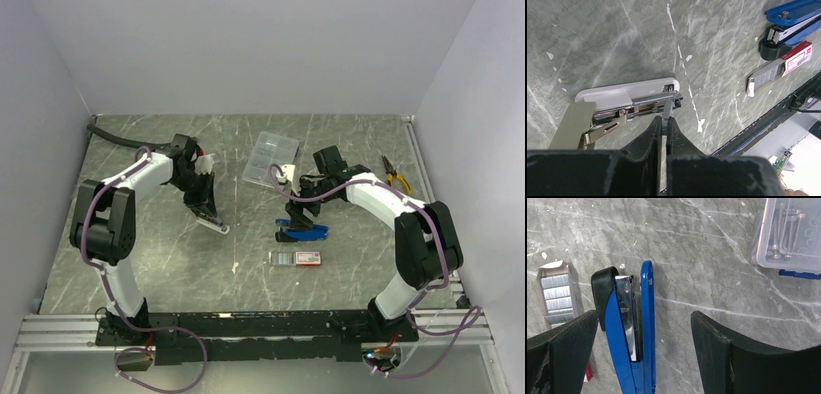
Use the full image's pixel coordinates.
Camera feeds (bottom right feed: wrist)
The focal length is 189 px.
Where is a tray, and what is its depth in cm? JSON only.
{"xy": [556, 297], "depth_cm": 21.6}
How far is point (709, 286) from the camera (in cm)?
21.2
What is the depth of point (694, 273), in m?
0.21
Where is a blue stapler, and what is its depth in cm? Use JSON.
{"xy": [622, 318], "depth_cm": 19.8}
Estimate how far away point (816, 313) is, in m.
0.21
